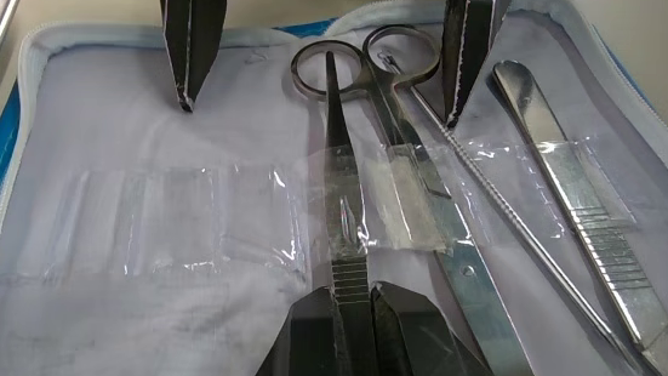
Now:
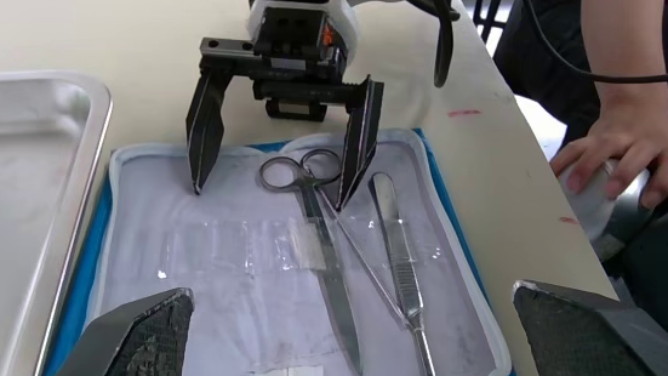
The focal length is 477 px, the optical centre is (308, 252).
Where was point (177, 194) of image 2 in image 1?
[149, 111]
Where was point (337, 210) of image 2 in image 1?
[450, 127]
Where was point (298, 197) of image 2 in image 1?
[368, 108]
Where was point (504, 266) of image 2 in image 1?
out of view
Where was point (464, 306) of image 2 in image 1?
out of view
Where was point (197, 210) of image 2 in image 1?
[186, 140]
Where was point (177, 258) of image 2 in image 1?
[150, 236]
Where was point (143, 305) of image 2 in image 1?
on the gripper
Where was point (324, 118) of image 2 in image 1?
out of view
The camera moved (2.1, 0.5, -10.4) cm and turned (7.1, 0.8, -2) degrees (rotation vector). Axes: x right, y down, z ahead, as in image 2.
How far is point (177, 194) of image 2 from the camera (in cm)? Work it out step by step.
Match in image 1: (149, 111)
Lens distortion: small
Without the rotation = (149, 111) rotated by (-7.1, -0.8, 2) degrees = (150, 167)
Disparity in x = 150 - 177 = -27 px
Pixels from centre = 150 - 308 = -158 px
Depth = (focal length * move right - pixels from centre * move ahead) / disparity = (477 * 2.1 - (-158) * (-10.4)) / (-27) = (1001.7 - 1643.2) / (-27) = -641.5 / (-27) = 23.8 cm
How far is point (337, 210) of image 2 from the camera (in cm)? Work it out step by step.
Match in image 1: (450, 127)
Lens distortion: small
Without the rotation = (450, 127) rotated by (-7.1, -0.8, 2) degrees = (443, 194)
Disparity in x = 443 - 337 = 106 px
Pixels from centre = 443 - 308 = 135 px
Depth = (focal length * move right - pixels from centre * move ahead) / disparity = (477 * 2.1 - 135 * (-10.4)) / 106 = (1001.7 - (-1404)) / 106 = 2405.7 / 106 = 22.7 cm
